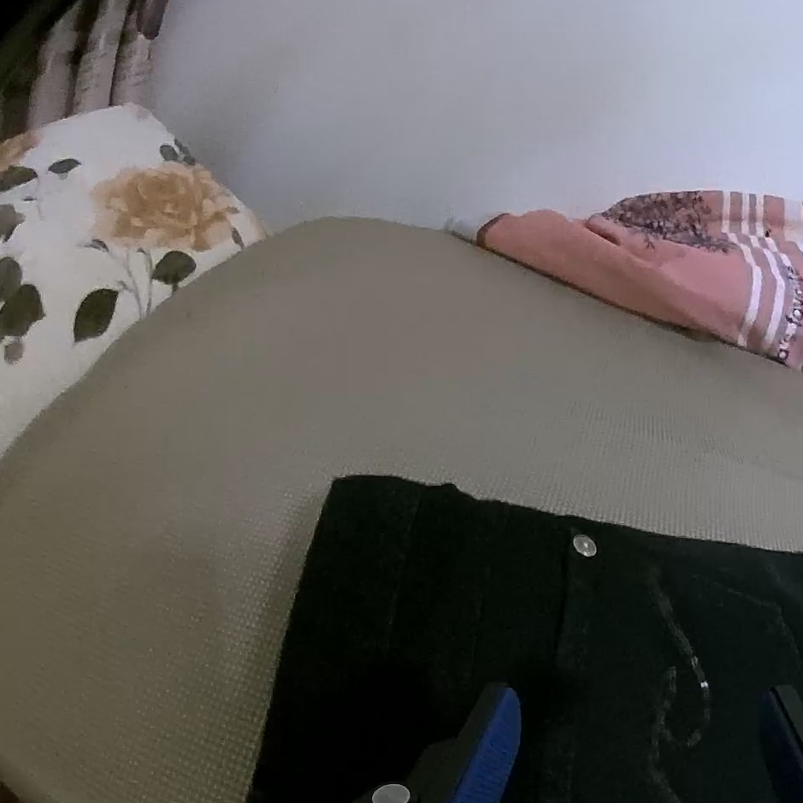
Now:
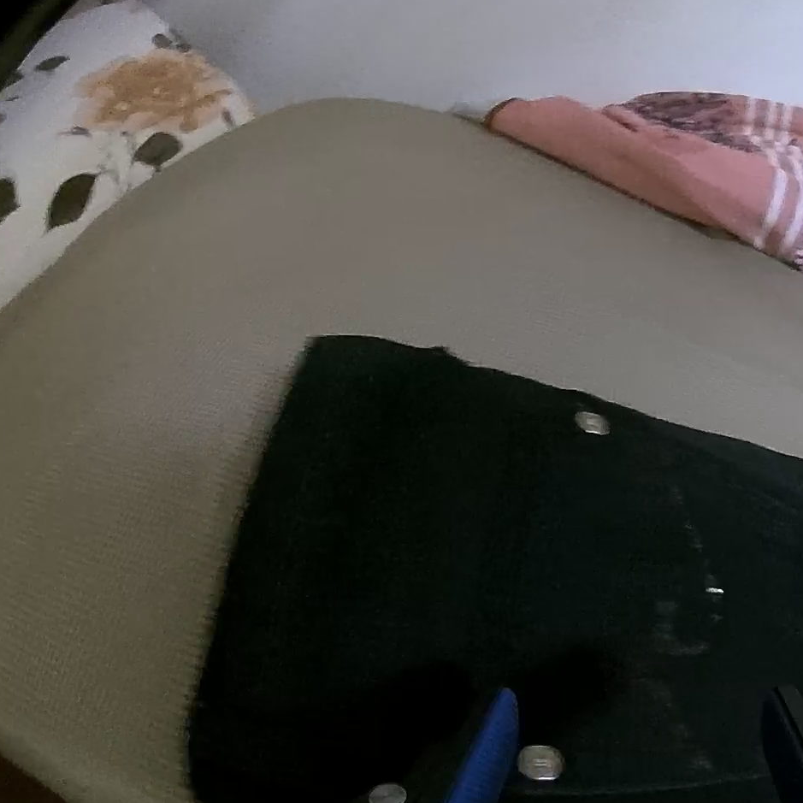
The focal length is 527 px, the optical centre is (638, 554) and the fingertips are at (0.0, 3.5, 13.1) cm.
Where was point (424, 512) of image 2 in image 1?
[442, 632]
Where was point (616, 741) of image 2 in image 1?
out of view
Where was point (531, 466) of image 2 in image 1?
[533, 587]
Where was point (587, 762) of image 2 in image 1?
out of view
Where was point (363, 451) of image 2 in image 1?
[387, 583]
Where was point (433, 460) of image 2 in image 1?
[447, 586]
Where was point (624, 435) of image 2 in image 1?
[614, 553]
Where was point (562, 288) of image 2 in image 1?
[557, 409]
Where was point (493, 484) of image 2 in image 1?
[500, 605]
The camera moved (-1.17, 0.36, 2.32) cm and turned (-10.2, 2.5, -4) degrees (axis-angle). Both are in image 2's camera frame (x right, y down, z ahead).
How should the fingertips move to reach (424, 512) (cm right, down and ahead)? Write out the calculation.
Match in image 1: (442, 632)
Lens distortion: too large to triangulate
Estimated depth ≈ 15.0 cm
Right of the camera ≈ -6.5 cm
Down from the camera ≈ -1.3 cm
Offset = (right, down, depth) - fingertips = (-6.5, -1.3, 15.0) - (0.0, 3.5, 13.1) = (-6.5, -4.8, 1.9) cm
If I closed now, would that point be between the fingertips? no
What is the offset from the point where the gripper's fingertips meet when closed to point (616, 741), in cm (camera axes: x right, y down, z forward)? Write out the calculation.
Match in image 1: out of view, so can't triangulate
Estimated depth ≈ 15.4 cm
Right of the camera ≈ -0.7 cm
Down from the camera ≈ 5.7 cm
Offset = (right, down, depth) - fingertips = (-0.7, 5.7, 15.4) - (0.0, 3.5, 13.1) = (-0.7, 2.2, 2.3) cm
If I closed now, would that point be between the fingertips? no
